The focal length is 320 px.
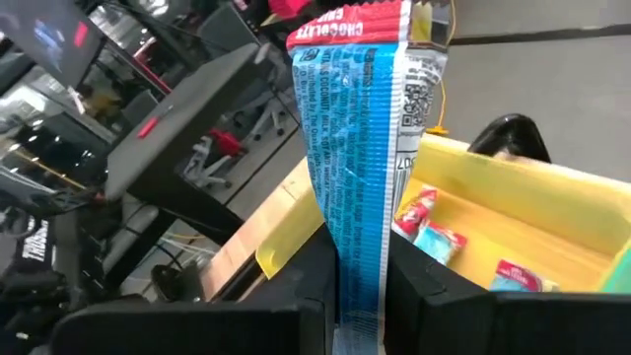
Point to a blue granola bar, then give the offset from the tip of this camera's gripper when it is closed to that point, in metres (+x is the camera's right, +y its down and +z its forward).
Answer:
(360, 138), offset (-0.001, -0.027, -0.036)

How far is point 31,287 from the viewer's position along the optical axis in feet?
0.88

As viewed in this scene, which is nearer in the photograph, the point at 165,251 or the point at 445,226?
the point at 445,226

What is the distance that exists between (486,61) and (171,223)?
1772mm

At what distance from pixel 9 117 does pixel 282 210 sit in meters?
3.13

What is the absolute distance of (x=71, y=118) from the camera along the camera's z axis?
2668 millimetres

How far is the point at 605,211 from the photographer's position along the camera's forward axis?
0.17 meters

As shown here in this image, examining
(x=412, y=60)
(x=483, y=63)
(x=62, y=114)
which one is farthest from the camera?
(x=62, y=114)

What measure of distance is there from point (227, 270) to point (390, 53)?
17.99 inches

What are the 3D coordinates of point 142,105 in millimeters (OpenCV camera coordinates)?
(-1410, -579, 2533)

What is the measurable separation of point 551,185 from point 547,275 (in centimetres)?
6.9

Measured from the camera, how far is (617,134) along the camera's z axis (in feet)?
3.45

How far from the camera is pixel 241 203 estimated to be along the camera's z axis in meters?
2.37

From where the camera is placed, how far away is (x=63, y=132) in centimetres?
263.9

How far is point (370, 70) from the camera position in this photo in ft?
0.23

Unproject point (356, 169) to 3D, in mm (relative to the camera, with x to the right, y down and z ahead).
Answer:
(8, -2, 75)

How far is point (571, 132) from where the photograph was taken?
1163 millimetres

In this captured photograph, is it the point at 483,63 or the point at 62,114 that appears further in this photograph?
the point at 62,114
